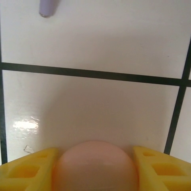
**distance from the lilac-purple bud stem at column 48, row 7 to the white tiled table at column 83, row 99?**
roughly 4.9 cm

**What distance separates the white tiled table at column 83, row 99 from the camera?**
I'd say 8.7 cm.

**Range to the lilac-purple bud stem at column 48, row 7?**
7.3 cm or so.

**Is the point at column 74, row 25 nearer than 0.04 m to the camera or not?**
No.

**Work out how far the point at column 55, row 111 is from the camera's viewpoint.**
Its depth is about 8.9 cm.

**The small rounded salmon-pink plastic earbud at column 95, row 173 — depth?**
7.5 cm.

